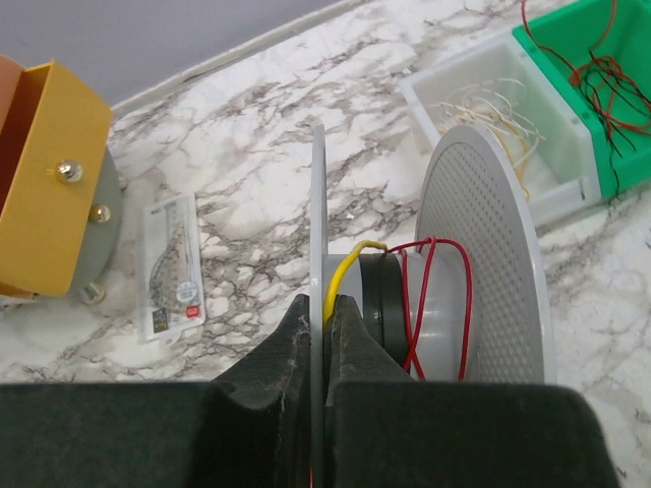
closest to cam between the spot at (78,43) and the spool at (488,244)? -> The spool at (488,244)
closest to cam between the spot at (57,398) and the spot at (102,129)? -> The spot at (57,398)
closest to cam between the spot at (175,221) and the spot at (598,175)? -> The spot at (598,175)
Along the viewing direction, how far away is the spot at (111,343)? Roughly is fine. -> About 50cm
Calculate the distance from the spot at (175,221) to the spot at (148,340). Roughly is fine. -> About 14cm
